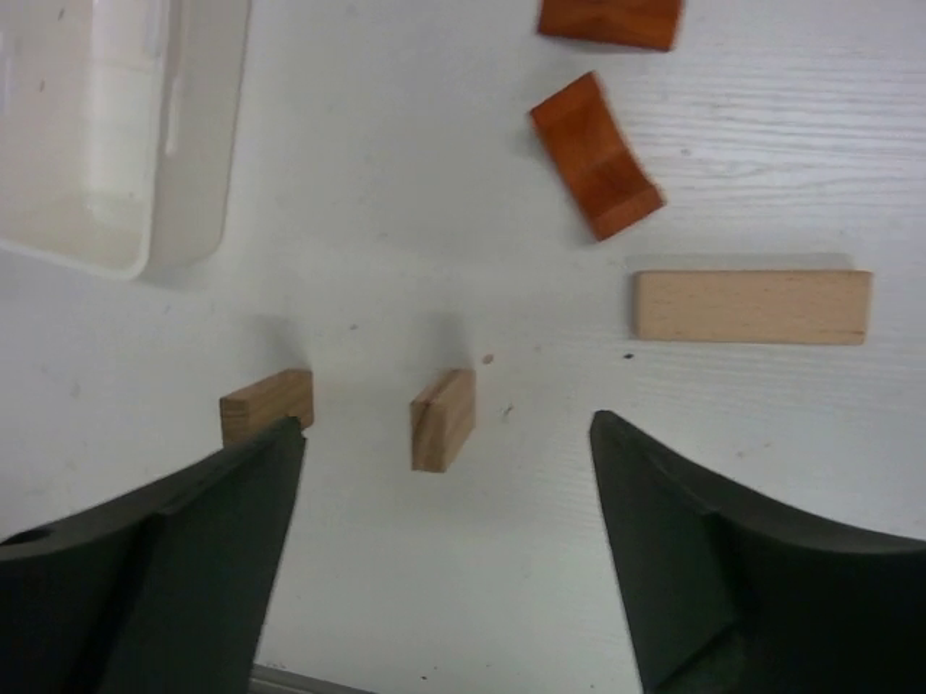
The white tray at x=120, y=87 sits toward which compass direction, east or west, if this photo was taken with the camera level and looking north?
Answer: West.
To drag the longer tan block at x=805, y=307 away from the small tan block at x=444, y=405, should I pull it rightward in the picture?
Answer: Yes.
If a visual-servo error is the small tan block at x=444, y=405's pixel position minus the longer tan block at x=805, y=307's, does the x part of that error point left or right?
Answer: Left.
